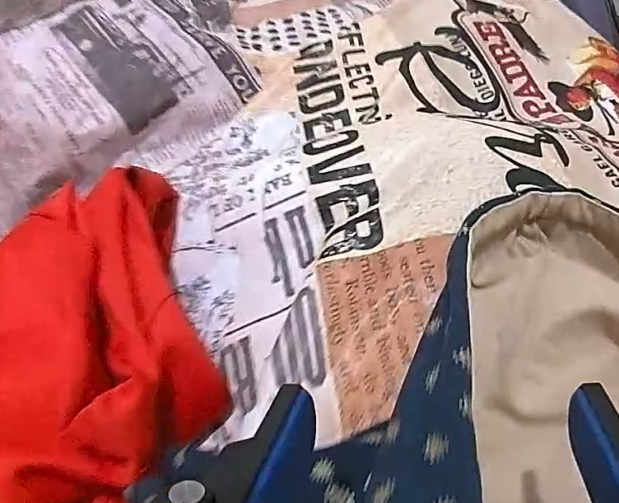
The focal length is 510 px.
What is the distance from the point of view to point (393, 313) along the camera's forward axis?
0.264 m

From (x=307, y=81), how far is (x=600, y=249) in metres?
0.316

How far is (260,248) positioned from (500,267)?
6.45 inches

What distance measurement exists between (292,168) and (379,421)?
183 mm

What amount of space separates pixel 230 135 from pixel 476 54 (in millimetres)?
236

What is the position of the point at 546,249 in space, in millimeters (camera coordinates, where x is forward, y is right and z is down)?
(221, 112, -1)

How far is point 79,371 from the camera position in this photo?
0.235 metres

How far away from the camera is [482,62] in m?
0.429

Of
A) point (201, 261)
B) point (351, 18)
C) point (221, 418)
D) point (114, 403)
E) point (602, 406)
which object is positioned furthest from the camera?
point (351, 18)

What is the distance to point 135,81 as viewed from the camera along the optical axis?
42.4cm

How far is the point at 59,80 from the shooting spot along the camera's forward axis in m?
0.399

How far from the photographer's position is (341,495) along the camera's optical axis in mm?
174

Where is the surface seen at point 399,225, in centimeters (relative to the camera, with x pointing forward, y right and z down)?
(29.4, 5.3, -1.5)

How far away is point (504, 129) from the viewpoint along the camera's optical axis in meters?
0.337

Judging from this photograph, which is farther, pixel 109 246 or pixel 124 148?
pixel 124 148

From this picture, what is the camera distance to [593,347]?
0.181 meters

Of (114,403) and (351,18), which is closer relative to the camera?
(114,403)

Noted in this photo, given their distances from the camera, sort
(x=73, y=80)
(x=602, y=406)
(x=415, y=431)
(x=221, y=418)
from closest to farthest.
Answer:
1. (x=602, y=406)
2. (x=415, y=431)
3. (x=221, y=418)
4. (x=73, y=80)

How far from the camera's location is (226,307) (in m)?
0.323

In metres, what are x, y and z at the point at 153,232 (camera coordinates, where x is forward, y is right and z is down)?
(0.324, -0.104, -0.013)

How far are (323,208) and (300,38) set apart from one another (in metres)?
0.252

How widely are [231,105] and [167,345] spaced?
26.5 cm

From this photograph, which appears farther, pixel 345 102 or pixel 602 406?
pixel 345 102
